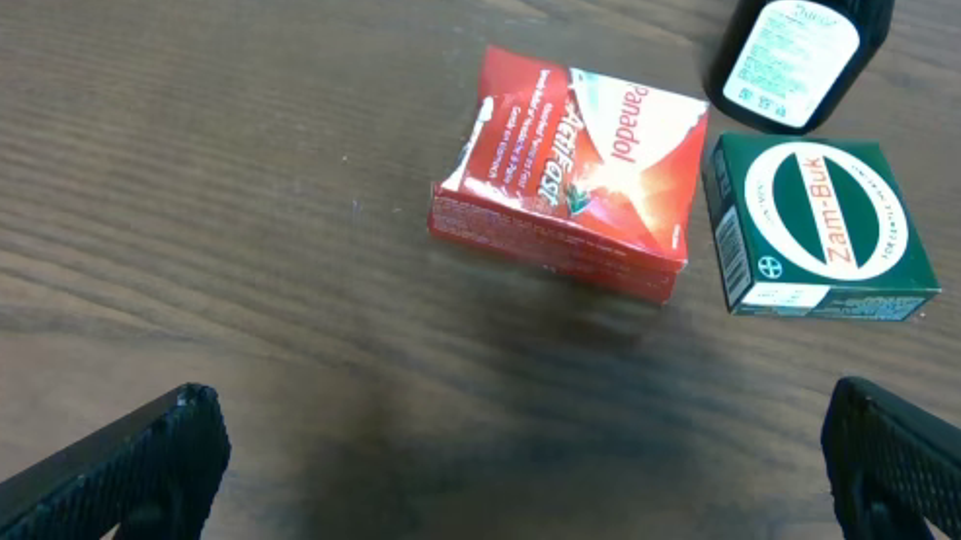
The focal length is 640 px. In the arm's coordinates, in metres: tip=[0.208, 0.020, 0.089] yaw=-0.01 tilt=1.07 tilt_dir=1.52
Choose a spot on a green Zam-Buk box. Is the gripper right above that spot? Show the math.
Green Zam-Buk box: at (819, 240)
Going straight down, the gripper lands at: (473, 517)
Gap right in the picture ~ 0.110 m
Gap up in the picture ~ 0.082 m
Picture right, in the arm's axes = (cos(yaw), sin(yaw)) = (cos(-0.01), sin(-0.01)) = (1.000, -0.010)
Picture up, in the arm's axes = (-sin(yaw), cos(yaw)) = (0.010, 1.000)
Move = gap right * picture right + gap up * picture up = 0.110 * (1.000, -0.010) + 0.082 * (0.010, 1.000) = (0.111, 0.081) m
New position = tip + move = (0.208, 0.020) + (0.111, 0.081) = (0.319, 0.101) m
Length of the move = sqrt(0.111**2 + 0.081**2) = 0.137 m
Lined up (within 0.02 m)? 0.137 >= 0.02, so no
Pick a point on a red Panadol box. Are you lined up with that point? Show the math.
Red Panadol box: at (568, 190)
Going straight down, the gripper lands at: (473, 517)
Gap right in the picture ~ 0.025 m
Gap up in the picture ~ 0.092 m
Picture right, in the arm's axes = (cos(yaw), sin(yaw)) = (cos(-0.01), sin(-0.01)) = (1.000, -0.010)
Picture up, in the arm's axes = (-sin(yaw), cos(yaw)) = (0.010, 1.000)
Move = gap right * picture right + gap up * picture up = 0.025 * (1.000, -0.010) + 0.092 * (0.010, 1.000) = (0.026, 0.092) m
New position = tip + move = (0.208, 0.020) + (0.026, 0.092) = (0.234, 0.112) m
Length of the move = sqrt(0.026**2 + 0.092**2) = 0.096 m
Lined up (within 0.02 m)? 0.096 >= 0.02, so no
